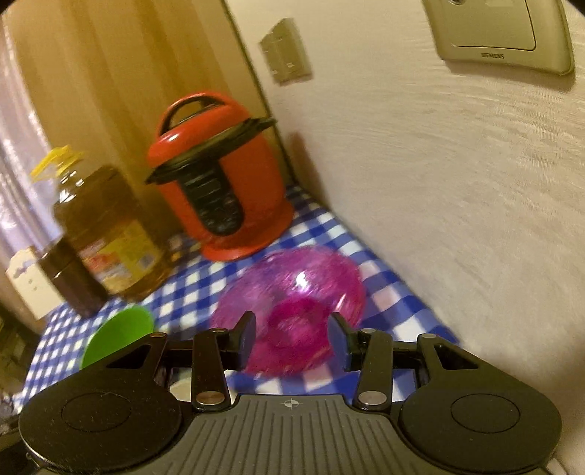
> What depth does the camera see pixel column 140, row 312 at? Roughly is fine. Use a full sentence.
Along the camera's viewing axis, pixel column 140, row 312 is 0.33 m out.
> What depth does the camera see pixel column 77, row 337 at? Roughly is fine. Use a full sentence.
Along the camera's viewing axis, pixel column 77, row 337 is 0.46 m out.
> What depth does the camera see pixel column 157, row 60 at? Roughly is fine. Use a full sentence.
Along the camera's viewing axis, pixel column 157, row 60 is 0.45 m out.
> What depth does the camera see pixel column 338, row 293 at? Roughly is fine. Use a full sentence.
Along the camera's viewing axis, pixel column 338, row 293 is 0.30 m out.
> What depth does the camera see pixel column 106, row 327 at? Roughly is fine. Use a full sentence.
Along the camera's viewing axis, pixel column 106, row 327 is 0.33 m out.
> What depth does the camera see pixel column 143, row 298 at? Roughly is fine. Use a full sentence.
Along the camera's viewing axis, pixel column 143, row 298 is 0.49 m out.
